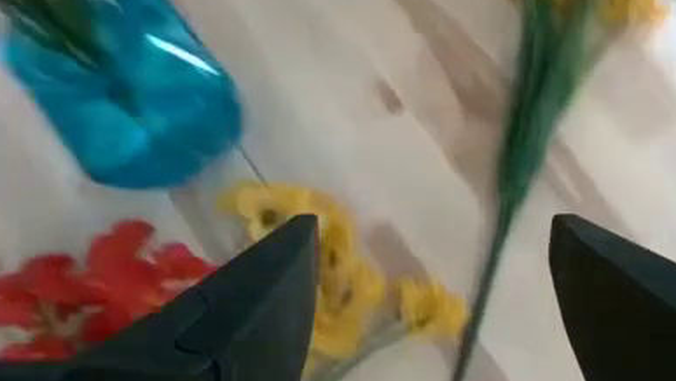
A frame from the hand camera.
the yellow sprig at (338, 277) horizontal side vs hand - left
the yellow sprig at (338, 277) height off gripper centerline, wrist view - down: 0.097 meters
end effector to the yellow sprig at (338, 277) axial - 0.134 meters
